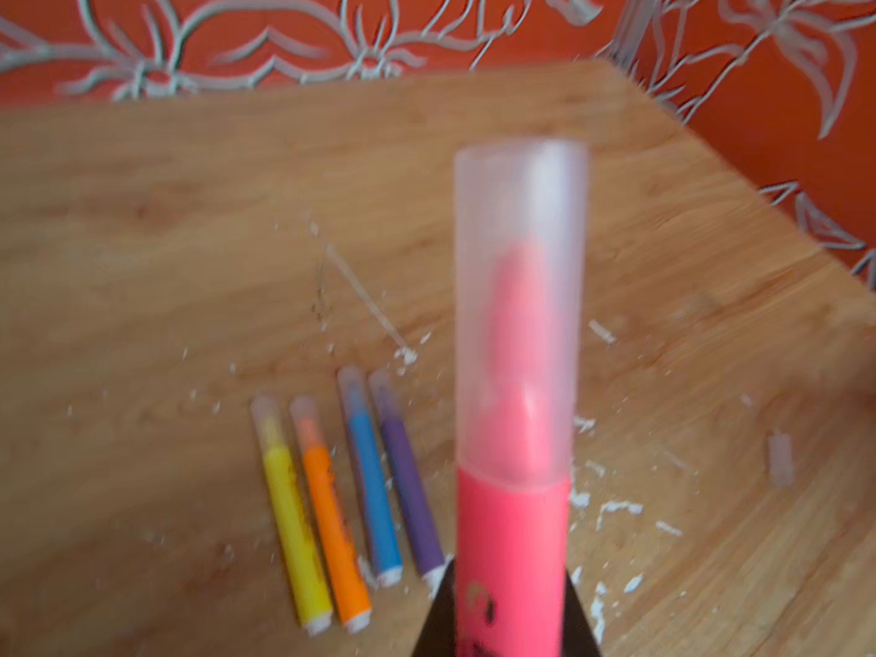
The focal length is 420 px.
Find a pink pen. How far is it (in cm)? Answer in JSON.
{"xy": [521, 180], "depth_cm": 4.6}
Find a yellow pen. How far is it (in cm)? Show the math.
Location: (302, 561)
Edges: (258, 394), (320, 631)
Size in pixels = sqrt((320 - 258)**2 + (631 - 394)**2) = 245 px
Real size ~ 13.8 cm
Depth = focal length * real size / size in pixels = 420 * 13.8 / 245 = 23.7 cm
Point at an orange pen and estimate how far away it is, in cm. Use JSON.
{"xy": [352, 594], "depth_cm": 22.6}
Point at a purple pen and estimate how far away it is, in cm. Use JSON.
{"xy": [414, 504], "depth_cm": 25.8}
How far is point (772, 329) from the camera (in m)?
0.430
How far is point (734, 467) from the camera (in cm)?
33.3
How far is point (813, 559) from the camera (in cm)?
30.6
